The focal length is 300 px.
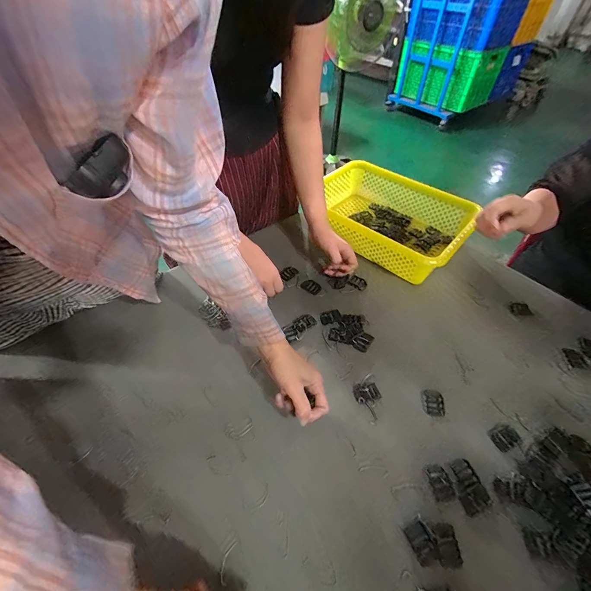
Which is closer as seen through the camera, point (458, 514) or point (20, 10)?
point (20, 10)

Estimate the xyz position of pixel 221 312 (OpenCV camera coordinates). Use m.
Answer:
(-0.138, 0.033, 0.566)

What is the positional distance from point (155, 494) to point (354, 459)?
259 mm

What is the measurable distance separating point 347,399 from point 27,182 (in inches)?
17.19

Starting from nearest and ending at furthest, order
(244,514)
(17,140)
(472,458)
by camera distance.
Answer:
1. (17,140)
2. (244,514)
3. (472,458)

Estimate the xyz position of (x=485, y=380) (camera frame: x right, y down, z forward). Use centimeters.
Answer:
(30.5, 13.6, 48.4)

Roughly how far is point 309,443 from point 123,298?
0.438 metres

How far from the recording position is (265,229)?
0.743 meters

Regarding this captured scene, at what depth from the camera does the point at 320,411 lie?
1.326ft

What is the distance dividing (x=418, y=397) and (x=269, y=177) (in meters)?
0.501

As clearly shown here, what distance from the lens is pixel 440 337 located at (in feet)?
1.799

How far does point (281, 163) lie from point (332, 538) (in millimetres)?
631

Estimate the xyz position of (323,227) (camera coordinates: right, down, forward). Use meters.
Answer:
(0.055, -0.134, 0.591)

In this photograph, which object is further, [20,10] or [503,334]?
[503,334]

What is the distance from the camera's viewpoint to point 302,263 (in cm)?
66.4

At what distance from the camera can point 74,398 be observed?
17.59 inches

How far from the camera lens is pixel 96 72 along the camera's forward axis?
180 millimetres

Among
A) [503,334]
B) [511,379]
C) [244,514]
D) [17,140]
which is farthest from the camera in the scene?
[503,334]

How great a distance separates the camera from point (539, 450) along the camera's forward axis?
0.415 m

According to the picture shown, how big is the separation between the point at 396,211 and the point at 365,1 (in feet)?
4.455

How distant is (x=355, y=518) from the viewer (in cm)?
36.7

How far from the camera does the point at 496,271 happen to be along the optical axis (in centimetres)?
66.4

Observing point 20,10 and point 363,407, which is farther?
point 363,407
